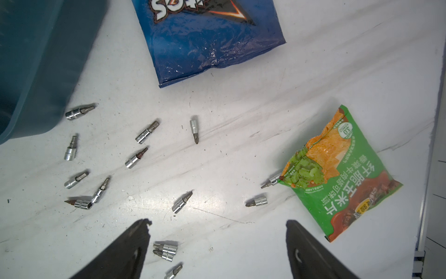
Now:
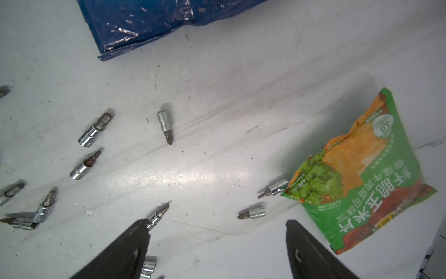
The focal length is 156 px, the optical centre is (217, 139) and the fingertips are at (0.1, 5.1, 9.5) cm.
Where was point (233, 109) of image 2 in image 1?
[241, 120]
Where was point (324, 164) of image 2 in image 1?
[307, 158]
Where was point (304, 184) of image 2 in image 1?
[294, 172]
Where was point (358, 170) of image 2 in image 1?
[334, 164]
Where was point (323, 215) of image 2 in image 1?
[311, 198]
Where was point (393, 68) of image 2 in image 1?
[349, 93]
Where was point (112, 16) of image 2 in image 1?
[170, 63]
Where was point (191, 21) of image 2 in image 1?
[215, 66]
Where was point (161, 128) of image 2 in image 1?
[191, 131]
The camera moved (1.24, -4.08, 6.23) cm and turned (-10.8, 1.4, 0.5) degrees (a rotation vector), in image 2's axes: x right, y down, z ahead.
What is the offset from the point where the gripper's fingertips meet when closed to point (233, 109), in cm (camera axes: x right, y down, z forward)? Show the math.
In image 1: (241, 120)
Lens distortion: small
Without the rotation = (241, 120) rotated by (10.8, -1.4, -0.5) degrees = (238, 89)
Parallax in y = 89 - 109 = -20 px
Pixels from centre = 89 - 139 = -50 px
Depth = (focal length * move down - pixels from centre * move ahead) / parallax = (156 * (-4.08) - (-50) * 6.23) / (-20) = (-636.48 - (-311.5)) / (-20) = -324.98 / (-20) = 16.2 cm
Right of the camera ~ 1.6 cm
Down from the camera ~ -2.9 cm
Offset = (right, down, depth) - fingertips = (1.6, -2.9, 16.2) - (0.1, 5.1, 9.5) = (1.5, -8.0, 6.7) cm
If I closed now, would that point be between the fingertips? no
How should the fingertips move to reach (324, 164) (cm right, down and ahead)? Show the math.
In image 1: (307, 158)
Lens distortion: small
Without the rotation = (307, 158) rotated by (10.8, -1.4, -0.5) degrees = (302, 128)
Parallax in y = 128 - 164 = -36 px
Pixels from centre = 128 - 139 = -11 px
Depth = (focal length * move down - pixels from centre * move ahead) / parallax = (156 * (-4.08) - (-11) * 6.23) / (-36) = (-636.48 - (-68.53)) / (-36) = -567.95 / (-36) = 15.8 cm
Right of the camera ~ 10.8 cm
Down from the camera ~ 2.3 cm
Offset = (right, down, depth) - fingertips = (10.8, 2.3, 15.8) - (0.1, 5.1, 9.5) = (10.7, -2.8, 6.3) cm
If I closed now, would that point be between the fingertips? no
